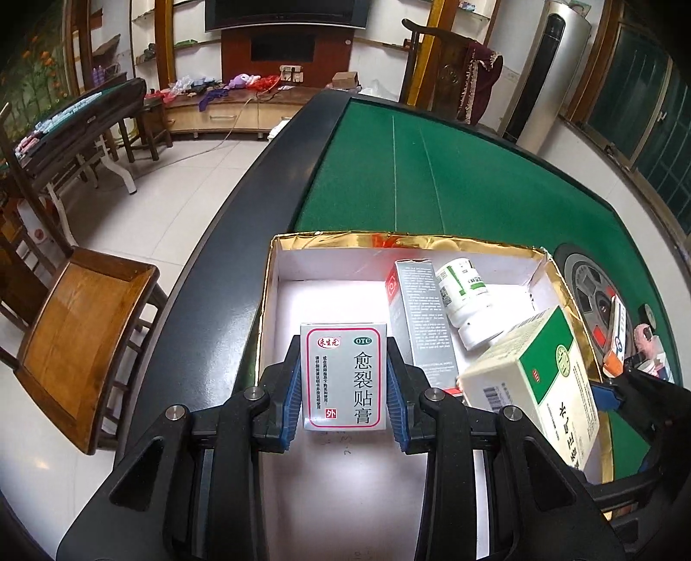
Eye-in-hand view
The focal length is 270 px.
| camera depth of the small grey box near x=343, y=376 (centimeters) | 9.4 |
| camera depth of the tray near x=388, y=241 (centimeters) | 16.3 |
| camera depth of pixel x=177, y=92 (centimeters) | 146.6 |
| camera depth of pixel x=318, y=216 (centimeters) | 22.2 |
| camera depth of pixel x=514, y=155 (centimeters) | 42.7 |
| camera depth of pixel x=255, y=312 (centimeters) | 15.5 |
